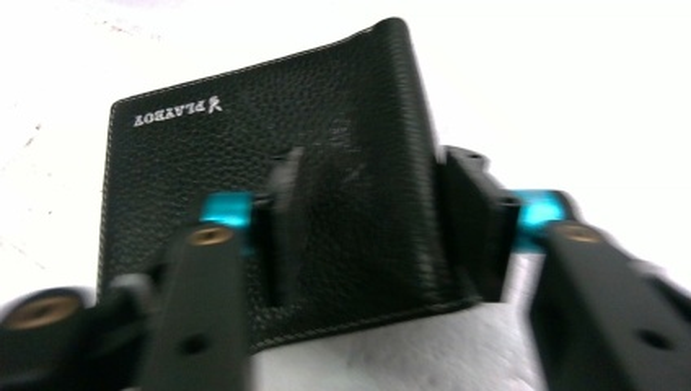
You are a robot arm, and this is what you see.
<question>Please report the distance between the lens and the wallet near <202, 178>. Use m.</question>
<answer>0.112</answer>
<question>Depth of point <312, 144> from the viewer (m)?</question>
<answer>0.104</answer>
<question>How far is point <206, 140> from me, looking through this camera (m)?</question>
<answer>0.119</answer>
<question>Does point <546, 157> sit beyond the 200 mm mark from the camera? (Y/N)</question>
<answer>N</answer>
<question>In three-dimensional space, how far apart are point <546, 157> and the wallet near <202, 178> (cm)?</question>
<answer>11.1</answer>
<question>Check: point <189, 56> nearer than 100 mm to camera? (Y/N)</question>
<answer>N</answer>
